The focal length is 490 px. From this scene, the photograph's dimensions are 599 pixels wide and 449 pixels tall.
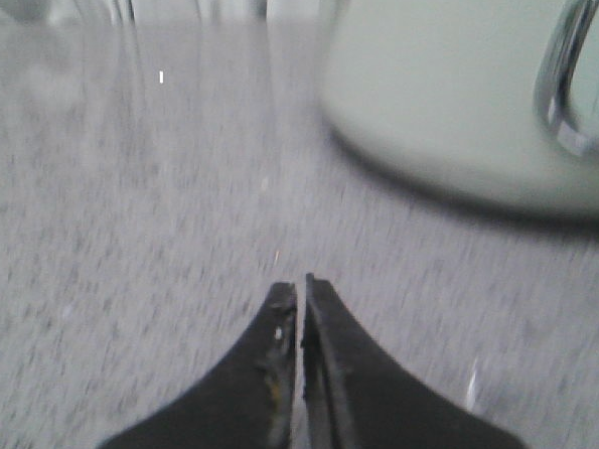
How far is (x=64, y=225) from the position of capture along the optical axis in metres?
0.248

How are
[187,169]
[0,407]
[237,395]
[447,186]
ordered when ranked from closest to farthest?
[237,395] < [0,407] < [447,186] < [187,169]

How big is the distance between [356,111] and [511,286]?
0.112m

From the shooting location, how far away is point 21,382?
0.562 feet

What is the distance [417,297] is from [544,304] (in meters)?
0.051

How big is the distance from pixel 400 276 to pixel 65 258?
0.492 feet

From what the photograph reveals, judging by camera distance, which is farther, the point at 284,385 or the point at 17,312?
the point at 17,312

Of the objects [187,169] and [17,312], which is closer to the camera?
[17,312]

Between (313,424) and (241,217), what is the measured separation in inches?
6.68

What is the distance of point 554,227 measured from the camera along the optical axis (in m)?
0.252

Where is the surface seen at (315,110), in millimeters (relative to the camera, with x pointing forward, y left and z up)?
(380, -12, 88)

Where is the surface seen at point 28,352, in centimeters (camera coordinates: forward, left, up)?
(18.1, 9.7, -4.6)

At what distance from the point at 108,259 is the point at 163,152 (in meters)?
0.110

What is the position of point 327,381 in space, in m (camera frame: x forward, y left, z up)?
(0.081, -0.004, -0.025)

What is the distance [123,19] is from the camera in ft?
1.969

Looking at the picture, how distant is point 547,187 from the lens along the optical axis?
21.8 cm

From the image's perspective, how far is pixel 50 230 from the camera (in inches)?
9.63

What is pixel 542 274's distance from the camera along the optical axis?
0.729ft

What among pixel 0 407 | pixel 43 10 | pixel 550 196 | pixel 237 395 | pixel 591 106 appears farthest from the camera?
pixel 43 10

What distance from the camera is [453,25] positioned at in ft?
0.654

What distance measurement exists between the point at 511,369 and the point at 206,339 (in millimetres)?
110

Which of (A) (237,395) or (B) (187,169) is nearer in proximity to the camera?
(A) (237,395)

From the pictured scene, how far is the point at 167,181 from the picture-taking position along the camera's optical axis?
285 mm
